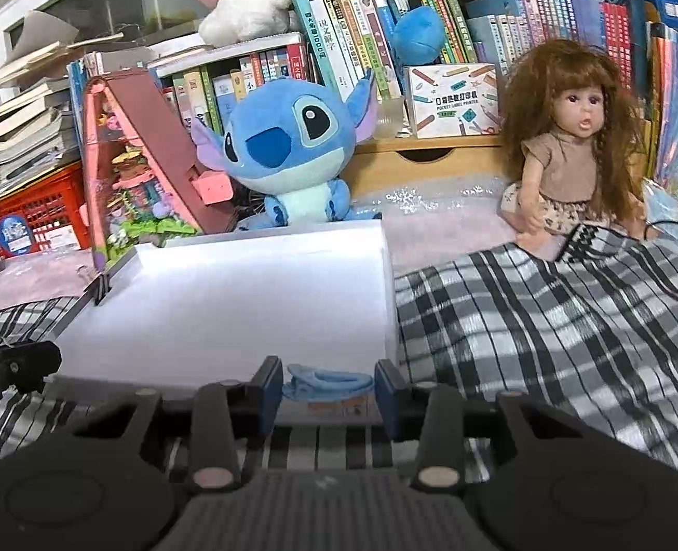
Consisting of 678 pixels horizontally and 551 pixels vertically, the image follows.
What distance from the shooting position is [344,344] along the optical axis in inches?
11.25

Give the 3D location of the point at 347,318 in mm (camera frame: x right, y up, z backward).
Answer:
(7, -35, -312)

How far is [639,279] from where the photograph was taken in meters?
0.28

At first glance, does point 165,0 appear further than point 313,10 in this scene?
Yes

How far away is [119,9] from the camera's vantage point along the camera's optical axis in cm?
59.5

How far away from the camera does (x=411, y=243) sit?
40.9 centimetres

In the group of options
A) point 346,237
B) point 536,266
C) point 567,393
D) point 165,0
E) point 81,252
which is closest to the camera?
point 567,393

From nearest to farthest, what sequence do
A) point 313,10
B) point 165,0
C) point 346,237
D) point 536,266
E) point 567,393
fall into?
point 567,393, point 536,266, point 346,237, point 313,10, point 165,0

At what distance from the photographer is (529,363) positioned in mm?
240

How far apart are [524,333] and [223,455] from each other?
25.2 cm

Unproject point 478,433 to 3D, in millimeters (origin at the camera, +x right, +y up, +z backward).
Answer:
(33, -37, -82)

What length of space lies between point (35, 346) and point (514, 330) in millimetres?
304

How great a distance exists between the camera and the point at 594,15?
0.38 m

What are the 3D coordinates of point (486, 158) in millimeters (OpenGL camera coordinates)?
(198, 156, -475)

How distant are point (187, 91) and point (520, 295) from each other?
19.12 inches

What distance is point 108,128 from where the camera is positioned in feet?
1.19

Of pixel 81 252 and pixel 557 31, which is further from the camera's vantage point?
pixel 81 252

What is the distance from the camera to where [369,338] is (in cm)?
28.9

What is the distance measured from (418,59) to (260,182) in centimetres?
26.1

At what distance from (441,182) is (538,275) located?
215 millimetres

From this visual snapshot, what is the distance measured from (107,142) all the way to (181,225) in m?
0.14

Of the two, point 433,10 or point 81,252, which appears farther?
point 81,252

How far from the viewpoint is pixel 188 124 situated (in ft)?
1.60
